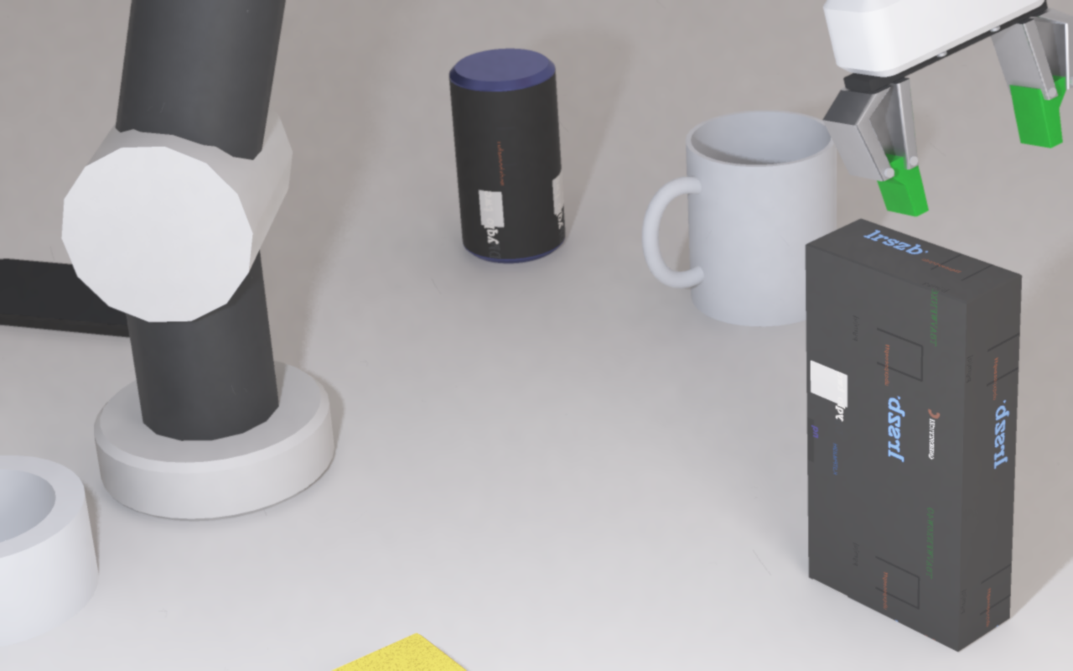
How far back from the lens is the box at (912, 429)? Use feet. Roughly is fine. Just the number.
3
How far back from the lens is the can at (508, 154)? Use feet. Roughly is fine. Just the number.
5
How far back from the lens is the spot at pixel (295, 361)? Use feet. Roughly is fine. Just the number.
5
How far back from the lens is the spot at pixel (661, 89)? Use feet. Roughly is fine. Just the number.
6
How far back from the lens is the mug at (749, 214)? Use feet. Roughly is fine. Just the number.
4
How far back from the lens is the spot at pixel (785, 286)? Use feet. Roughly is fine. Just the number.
4
